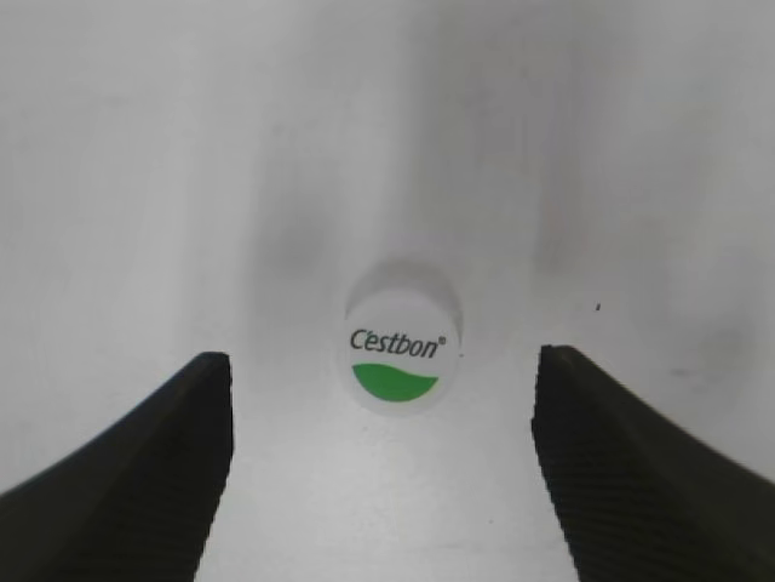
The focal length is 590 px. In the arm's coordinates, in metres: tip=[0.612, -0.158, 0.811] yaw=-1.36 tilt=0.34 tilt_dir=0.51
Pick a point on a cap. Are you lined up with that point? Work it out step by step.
Cap: at (402, 352)
Where the gripper would land: (389, 375)
Error right in the picture ≈ 0.003 m
Error up in the picture ≈ 0.005 m
Picture right, in the arm's axes = (cos(yaw), sin(yaw)) = (cos(-1.36), sin(-1.36)) = (0.209, -0.978)
Picture up, in the arm's axes = (-sin(yaw), cos(yaw)) = (0.978, 0.209)
Move = error right × picture right + error up × picture up = 0.003 × (0.209, -0.978) + 0.005 × (0.978, 0.209) = (0.006, -0.002) m
Target = tip + move = (0.612, -0.158) + (0.006, -0.002) = (0.618, -0.160) m
Length of the move = √(0.006² + (-0.002)²) = 0.006 m
Lined up (within 0.02 m)? 0.006 < 0.02, so yes
